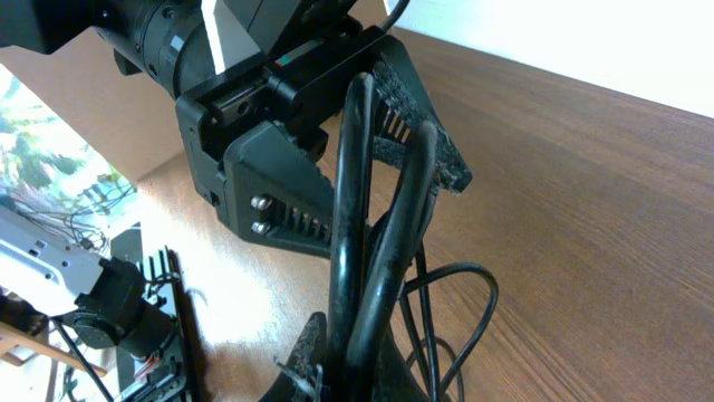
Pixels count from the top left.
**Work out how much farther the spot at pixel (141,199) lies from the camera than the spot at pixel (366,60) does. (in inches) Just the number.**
26.2

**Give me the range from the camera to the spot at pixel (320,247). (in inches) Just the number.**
6.2

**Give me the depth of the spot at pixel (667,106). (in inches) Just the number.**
19.9

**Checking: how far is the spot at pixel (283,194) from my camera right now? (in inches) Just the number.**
5.2

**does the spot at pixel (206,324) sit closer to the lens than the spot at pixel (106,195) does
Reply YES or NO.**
YES

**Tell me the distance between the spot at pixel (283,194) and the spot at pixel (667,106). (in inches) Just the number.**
24.2

